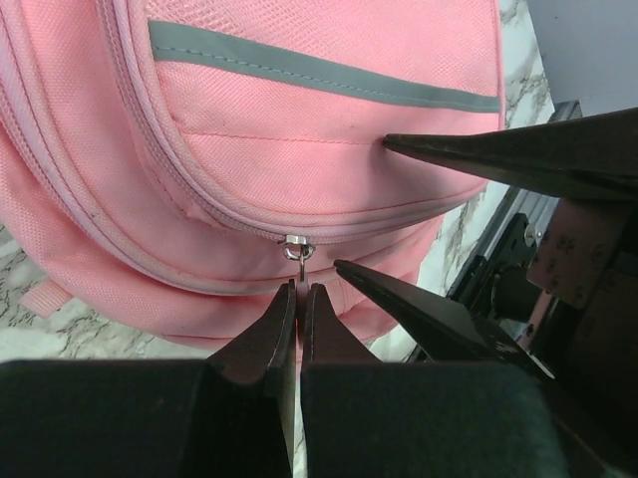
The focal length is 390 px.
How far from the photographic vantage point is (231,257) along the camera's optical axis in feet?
0.49

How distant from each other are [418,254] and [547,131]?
0.479 feet

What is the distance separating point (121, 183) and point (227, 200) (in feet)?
0.11

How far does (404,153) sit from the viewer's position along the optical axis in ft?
0.51

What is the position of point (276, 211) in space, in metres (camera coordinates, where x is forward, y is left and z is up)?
(0.131, 0.015, 0.011)

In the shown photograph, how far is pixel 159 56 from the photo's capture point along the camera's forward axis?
0.11 m

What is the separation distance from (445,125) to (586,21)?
1.418 feet

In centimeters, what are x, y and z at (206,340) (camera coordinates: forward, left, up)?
(17.2, 5.1, -4.2)

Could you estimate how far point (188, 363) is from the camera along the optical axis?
3.4 cm

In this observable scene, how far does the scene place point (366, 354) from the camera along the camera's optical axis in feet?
0.28

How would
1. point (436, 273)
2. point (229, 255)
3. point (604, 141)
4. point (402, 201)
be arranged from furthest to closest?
1. point (436, 273)
2. point (402, 201)
3. point (229, 255)
4. point (604, 141)

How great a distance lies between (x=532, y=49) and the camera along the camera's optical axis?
0.47 meters

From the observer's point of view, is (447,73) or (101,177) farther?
(447,73)

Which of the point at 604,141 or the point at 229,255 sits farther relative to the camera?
the point at 229,255

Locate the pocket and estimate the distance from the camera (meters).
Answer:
[329, 169], 0.148 meters

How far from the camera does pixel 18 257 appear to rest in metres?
0.18

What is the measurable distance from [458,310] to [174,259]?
4.13 inches

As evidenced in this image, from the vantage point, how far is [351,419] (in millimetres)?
31
